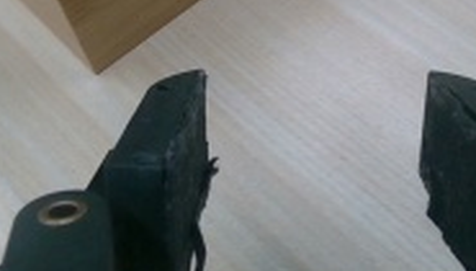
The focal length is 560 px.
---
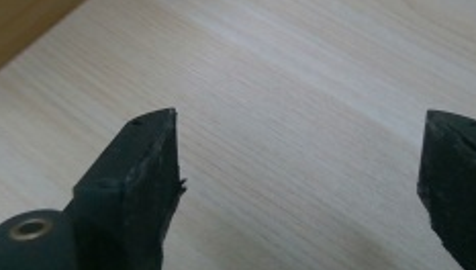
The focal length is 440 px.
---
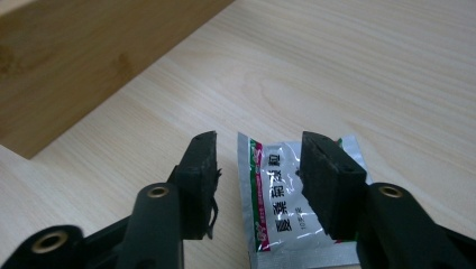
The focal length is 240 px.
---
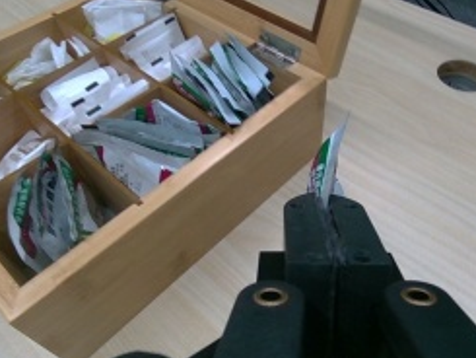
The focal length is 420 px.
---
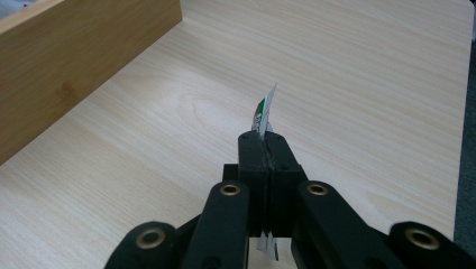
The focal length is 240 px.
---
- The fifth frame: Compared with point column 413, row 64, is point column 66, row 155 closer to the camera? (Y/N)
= Y
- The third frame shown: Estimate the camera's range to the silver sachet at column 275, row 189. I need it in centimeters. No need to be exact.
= 13
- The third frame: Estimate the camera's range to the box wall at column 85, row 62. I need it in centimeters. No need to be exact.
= 15
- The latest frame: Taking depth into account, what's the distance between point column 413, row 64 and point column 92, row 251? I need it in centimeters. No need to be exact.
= 33
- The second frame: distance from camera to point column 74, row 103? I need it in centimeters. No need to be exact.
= 15
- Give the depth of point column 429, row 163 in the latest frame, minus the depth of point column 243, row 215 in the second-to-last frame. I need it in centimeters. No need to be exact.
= -11
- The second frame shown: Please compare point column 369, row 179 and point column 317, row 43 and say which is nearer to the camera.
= point column 369, row 179
